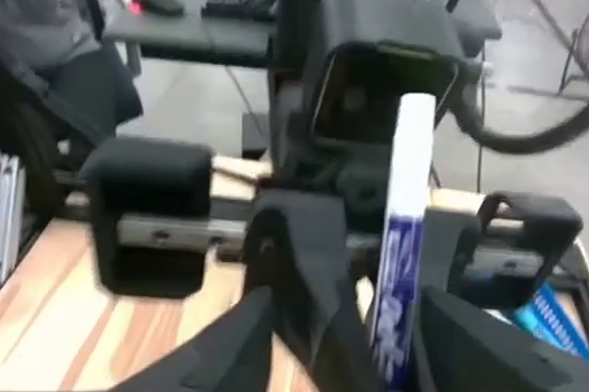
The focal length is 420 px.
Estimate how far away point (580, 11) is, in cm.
334.4
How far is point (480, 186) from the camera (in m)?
2.066
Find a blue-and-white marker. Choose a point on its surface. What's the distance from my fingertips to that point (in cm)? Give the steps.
Where the fingertips would meet: at (346, 299), depth ≈ 10.9 cm
Blue-and-white marker: at (396, 292), depth ≈ 10.9 cm
Ahead = object depth - fingertip depth = 10.9 - 10.9 = 0.0 cm
Right of the fingertips ≈ 1.3 cm
Down from the fingertips ≈ -0.2 cm
Total distance = sqrt(ahead^2 + right^2 + down^2) = sqrt(0.0^2 + 1.3^2 + (-0.2)^2) = 1.3 cm
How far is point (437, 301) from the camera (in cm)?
9.4
